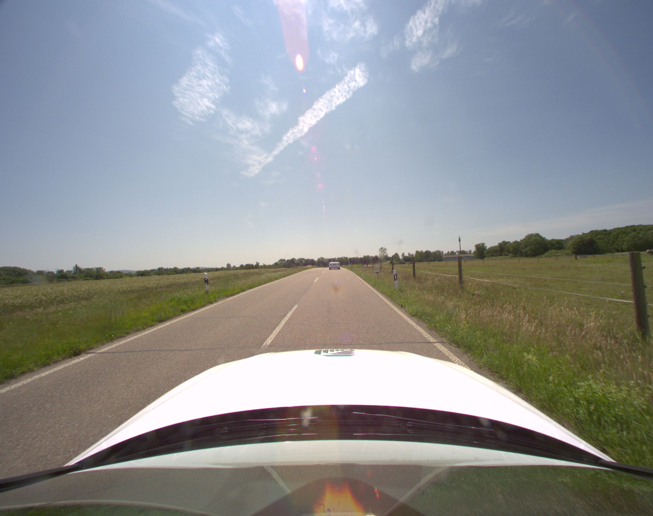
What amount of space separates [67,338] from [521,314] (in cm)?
888

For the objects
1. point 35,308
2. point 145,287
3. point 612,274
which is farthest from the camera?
point 145,287

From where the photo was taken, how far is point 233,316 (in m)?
6.65

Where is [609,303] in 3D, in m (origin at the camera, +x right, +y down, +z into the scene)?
(6.90, 1.14, 6.06)

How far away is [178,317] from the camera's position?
6.76 metres

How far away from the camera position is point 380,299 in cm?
861

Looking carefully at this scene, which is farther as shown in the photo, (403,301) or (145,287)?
(145,287)

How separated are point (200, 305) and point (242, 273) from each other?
80.1 feet

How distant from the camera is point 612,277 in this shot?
973 cm

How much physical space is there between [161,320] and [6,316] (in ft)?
17.6

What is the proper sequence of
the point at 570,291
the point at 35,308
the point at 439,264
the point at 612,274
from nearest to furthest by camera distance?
the point at 570,291
the point at 35,308
the point at 612,274
the point at 439,264

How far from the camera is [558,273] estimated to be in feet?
40.4

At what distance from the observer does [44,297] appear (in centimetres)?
978

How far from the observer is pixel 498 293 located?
7.78 m

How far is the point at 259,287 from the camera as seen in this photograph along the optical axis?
13392mm

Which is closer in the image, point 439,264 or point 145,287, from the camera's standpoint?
point 145,287

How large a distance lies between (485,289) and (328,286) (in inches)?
284

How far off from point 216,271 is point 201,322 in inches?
1082

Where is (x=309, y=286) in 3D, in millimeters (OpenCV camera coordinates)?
(-1132, 1586, 13188)

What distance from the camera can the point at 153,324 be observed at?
237 inches

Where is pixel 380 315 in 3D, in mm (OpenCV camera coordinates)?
(1283, 1508, 6383)

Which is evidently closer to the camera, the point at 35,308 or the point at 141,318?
the point at 141,318

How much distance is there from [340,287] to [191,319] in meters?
7.15
